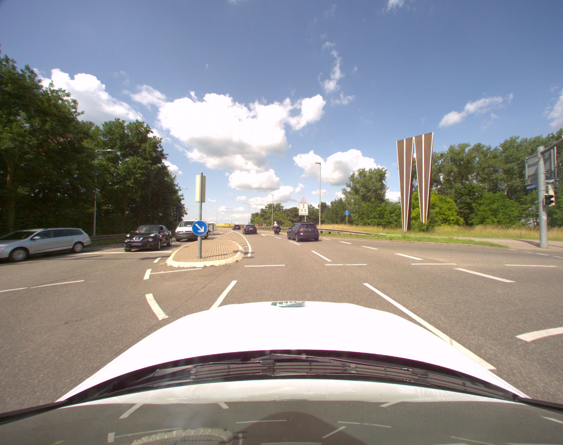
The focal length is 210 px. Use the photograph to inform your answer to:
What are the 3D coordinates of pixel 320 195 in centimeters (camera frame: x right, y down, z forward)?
(416, -306, 2492)

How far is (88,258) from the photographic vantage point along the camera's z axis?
1005 cm

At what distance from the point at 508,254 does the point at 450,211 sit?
159 feet

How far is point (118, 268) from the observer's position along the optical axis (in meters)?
7.42

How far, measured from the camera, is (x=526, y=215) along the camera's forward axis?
51046 millimetres

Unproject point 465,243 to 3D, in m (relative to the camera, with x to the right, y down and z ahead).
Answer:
(10.50, 1.26, 12.31)

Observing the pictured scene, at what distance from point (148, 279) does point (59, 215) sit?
19.2 m

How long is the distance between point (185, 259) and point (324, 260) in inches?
216

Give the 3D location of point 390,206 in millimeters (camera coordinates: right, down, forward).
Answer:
(34084, -4768, 68393)

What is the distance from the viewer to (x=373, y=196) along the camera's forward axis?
7775 centimetres

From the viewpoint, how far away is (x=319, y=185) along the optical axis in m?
24.9

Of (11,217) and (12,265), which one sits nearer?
(12,265)

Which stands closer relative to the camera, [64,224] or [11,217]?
[11,217]

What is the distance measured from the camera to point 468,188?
56.2 meters

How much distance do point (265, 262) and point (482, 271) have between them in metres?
6.75

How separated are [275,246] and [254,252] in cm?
248

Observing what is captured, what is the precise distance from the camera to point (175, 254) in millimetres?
9848

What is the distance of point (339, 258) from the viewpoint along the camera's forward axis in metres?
8.64

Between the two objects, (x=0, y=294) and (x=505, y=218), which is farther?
(x=505, y=218)

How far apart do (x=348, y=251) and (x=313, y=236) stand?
4.81 metres

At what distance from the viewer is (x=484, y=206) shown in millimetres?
46783

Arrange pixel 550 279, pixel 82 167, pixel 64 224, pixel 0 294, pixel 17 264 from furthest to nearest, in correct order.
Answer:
pixel 64 224 → pixel 82 167 → pixel 17 264 → pixel 550 279 → pixel 0 294

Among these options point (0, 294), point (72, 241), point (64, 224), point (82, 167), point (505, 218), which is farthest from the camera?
point (505, 218)
